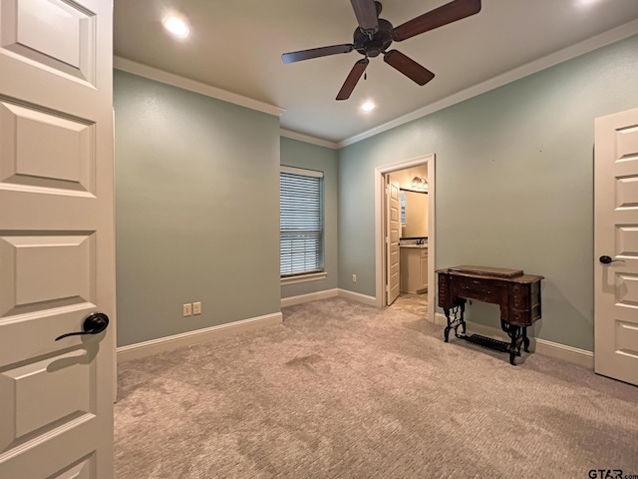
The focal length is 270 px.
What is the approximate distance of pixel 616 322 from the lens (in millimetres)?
2150

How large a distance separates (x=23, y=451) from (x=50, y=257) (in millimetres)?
587

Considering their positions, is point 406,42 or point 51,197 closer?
point 51,197

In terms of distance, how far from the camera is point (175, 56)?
2.46m

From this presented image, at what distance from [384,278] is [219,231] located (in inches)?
100

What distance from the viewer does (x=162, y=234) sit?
9.05 ft

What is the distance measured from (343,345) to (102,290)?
2317mm

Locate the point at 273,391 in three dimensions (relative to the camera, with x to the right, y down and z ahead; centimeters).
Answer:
(-34, 114, 205)

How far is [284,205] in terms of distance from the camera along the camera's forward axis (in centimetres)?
442

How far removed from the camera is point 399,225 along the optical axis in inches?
188

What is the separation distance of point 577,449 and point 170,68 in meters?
4.13

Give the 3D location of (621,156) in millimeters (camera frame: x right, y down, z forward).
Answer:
(2329, -641, 2107)

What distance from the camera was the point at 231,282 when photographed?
3199mm

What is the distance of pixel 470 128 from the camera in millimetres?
3125

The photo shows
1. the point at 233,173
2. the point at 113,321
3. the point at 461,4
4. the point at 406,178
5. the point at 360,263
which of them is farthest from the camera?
the point at 406,178

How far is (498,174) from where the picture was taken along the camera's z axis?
2.92 m

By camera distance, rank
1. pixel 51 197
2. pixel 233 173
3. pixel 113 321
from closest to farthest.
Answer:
pixel 51 197
pixel 113 321
pixel 233 173

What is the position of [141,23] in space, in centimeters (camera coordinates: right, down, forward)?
(-134, -162, 205)

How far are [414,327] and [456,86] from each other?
9.22 ft

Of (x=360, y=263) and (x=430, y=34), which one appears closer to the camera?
(x=430, y=34)

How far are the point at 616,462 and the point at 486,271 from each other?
1493 millimetres

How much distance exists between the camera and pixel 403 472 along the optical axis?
4.47 feet

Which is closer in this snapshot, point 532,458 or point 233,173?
point 532,458
